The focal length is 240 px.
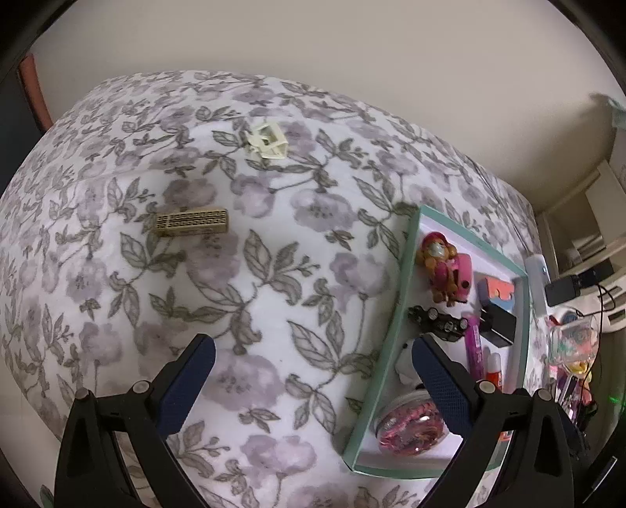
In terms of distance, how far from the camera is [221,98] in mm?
319

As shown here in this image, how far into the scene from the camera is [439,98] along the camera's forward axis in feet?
1.068

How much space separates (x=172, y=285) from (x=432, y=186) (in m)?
0.365

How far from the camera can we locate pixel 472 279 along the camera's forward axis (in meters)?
0.268

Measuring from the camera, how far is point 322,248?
247 mm

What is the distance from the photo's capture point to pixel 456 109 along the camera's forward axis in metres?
0.330

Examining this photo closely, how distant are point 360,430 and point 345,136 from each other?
14.52 inches

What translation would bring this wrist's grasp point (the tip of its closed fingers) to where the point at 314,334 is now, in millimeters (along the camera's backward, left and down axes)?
(-84, -2, 26)

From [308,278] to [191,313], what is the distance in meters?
0.117

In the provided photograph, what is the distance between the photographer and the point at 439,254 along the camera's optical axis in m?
0.227

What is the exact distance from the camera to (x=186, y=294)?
0.673 ft

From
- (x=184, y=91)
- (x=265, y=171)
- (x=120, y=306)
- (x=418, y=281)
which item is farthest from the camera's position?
(x=184, y=91)

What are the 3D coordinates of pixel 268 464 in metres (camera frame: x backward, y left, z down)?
(-0.161, 0.039, 0.177)

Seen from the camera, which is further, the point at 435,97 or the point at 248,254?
the point at 435,97

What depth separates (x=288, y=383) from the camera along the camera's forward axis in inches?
7.67

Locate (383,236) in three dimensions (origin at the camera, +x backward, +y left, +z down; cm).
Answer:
(-26.7, -8.2, -3.7)

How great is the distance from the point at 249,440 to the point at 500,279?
38.5 cm

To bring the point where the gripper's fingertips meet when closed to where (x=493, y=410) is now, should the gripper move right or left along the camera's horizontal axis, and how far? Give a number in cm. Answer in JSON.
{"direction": "right", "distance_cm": 5.7}

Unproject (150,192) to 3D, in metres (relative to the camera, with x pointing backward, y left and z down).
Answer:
(-0.234, 0.196, -0.092)

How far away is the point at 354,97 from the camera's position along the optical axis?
0.379 m

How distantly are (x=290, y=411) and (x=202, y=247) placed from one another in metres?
0.177

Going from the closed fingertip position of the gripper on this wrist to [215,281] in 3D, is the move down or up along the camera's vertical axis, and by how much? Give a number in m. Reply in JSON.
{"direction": "up", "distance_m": 0.022}

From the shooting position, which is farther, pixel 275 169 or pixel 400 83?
pixel 400 83

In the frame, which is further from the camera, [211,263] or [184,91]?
[184,91]

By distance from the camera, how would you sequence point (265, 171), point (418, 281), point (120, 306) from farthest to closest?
point (265, 171) > point (418, 281) > point (120, 306)

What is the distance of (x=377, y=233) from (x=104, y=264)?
1.039 ft

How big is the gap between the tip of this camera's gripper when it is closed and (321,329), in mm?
90
